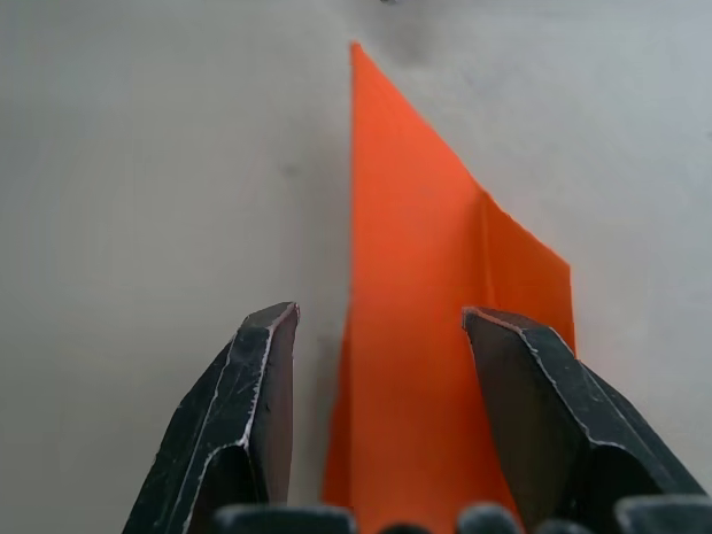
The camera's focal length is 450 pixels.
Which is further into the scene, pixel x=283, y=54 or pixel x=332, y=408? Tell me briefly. The more distant is pixel x=283, y=54.
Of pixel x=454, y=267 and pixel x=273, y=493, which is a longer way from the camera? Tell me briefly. Pixel x=454, y=267.
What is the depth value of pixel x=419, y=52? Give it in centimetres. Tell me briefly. I'd say 15cm.
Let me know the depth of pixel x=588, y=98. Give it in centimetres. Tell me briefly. It's about 14cm away.
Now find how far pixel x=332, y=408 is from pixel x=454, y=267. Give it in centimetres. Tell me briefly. The distance is about 5cm.
